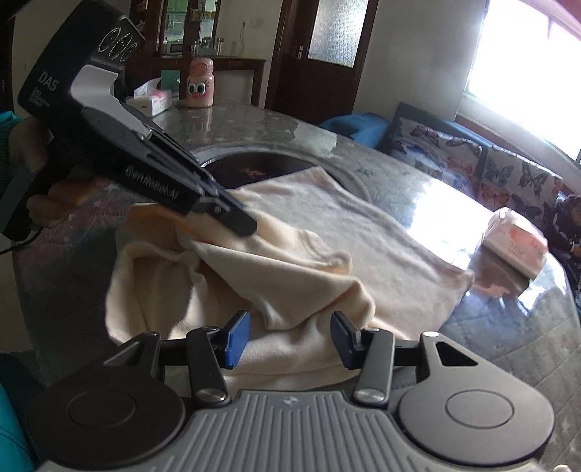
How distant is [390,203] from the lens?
39.5cm

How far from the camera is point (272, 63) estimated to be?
80.70 inches

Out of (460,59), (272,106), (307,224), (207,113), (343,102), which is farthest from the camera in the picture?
(272,106)

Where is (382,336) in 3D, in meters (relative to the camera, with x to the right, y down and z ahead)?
(0.033, 0.030, 0.090)

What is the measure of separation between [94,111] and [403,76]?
2.103 m

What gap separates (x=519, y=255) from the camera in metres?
0.313

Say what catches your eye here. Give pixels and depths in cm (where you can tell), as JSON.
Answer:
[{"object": "cloth", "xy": [290, 261]}, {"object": "pink bottle", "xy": [199, 83], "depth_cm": 62.0}]

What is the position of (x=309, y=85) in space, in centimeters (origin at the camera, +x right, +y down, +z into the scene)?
(17.0, -153.9, 215.0)

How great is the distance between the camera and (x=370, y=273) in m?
0.258

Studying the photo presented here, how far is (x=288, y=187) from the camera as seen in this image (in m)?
0.364

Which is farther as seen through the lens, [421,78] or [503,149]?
[421,78]

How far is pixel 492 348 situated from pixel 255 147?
481mm

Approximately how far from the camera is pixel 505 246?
32.8cm

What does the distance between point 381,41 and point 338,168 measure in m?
1.846

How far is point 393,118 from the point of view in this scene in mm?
1741

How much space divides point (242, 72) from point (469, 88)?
215.4cm

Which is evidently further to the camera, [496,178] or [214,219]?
[496,178]

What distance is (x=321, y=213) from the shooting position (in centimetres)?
33.3
